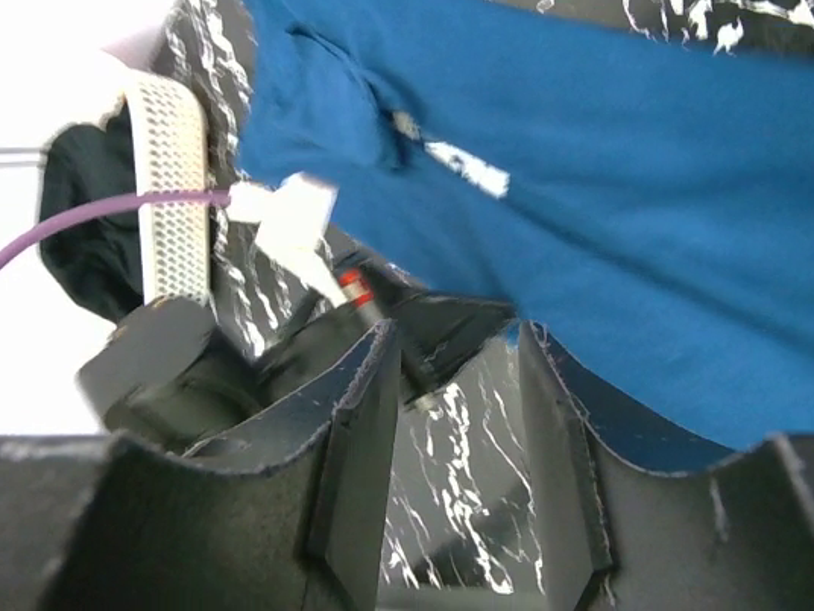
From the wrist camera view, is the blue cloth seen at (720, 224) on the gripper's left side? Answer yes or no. no
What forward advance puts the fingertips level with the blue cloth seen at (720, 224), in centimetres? Roughly 12.4 centimetres.
